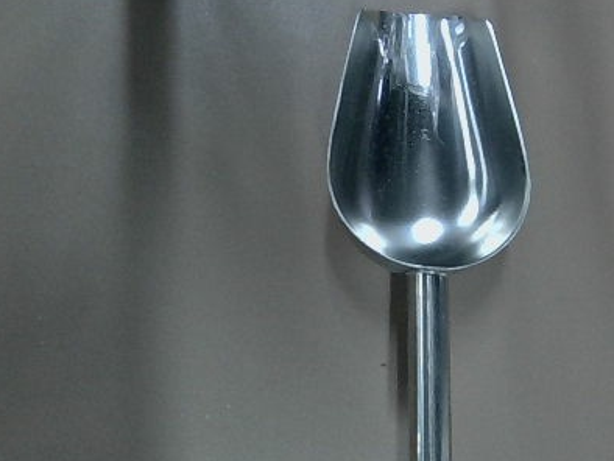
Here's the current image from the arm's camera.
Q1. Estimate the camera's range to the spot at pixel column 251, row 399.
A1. 36 centimetres

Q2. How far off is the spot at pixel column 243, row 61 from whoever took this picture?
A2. 38 centimetres

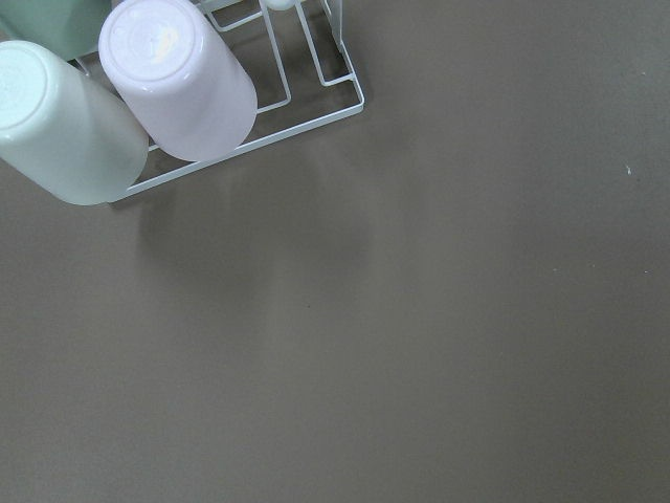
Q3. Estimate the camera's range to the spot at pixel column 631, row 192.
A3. 40 centimetres

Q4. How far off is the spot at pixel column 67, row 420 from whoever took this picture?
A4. 38 centimetres

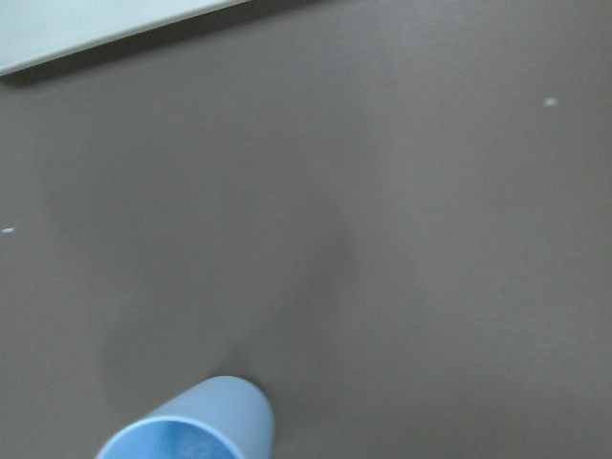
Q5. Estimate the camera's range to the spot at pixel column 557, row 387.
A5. 25 centimetres

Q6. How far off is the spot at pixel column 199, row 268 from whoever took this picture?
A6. 27 centimetres

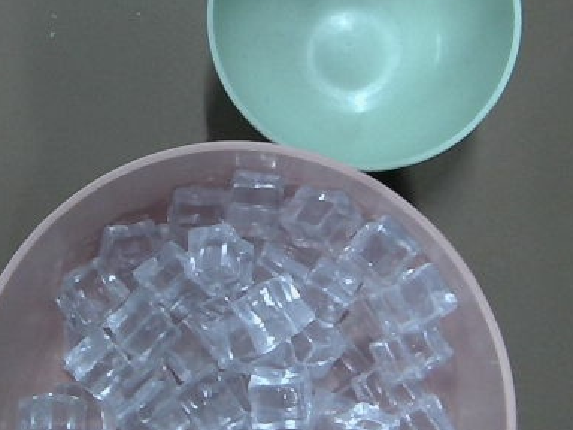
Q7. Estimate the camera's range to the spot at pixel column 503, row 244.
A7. 35 centimetres

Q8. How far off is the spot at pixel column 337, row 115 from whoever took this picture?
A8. 34 centimetres

